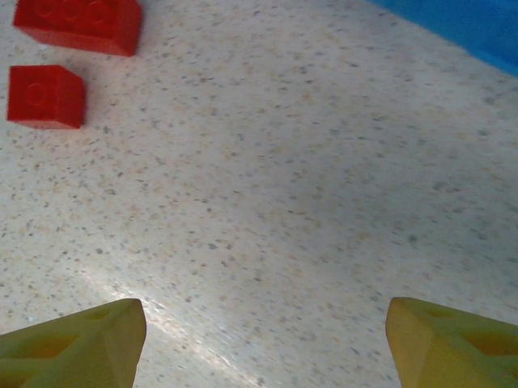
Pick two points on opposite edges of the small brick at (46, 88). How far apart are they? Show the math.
Physical span ≈ 3.4 cm
Opposite edges: (46, 65), (46, 128)
Span in the image = 128 - 65 = 63 px
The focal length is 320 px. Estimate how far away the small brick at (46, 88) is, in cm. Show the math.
Depth = focal length * physical span / span in the image = 320 * 3.4 / 63 = 17.3 cm
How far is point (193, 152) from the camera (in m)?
0.186
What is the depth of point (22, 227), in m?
0.198
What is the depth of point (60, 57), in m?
0.199
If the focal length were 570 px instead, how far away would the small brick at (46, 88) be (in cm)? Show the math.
Depth = focal length * physical span / span in the image = 570 * 3.4 / 63 = 30.8 cm
